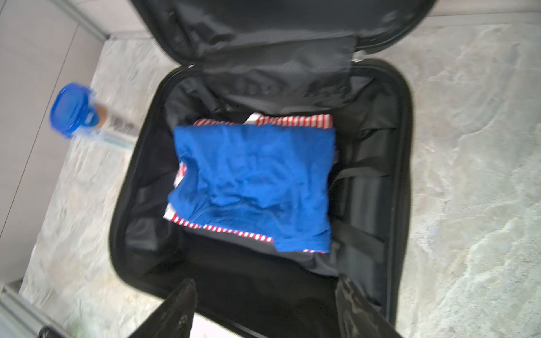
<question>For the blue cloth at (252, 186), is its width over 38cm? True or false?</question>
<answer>false</answer>
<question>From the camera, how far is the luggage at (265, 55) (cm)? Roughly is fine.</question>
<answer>about 27cm</answer>
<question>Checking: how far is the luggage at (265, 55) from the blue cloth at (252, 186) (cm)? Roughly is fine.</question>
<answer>about 18cm</answer>
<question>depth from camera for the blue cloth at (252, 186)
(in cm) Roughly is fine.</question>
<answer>about 30cm</answer>
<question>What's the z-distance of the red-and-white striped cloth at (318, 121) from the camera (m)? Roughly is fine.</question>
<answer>about 0.29m</answer>
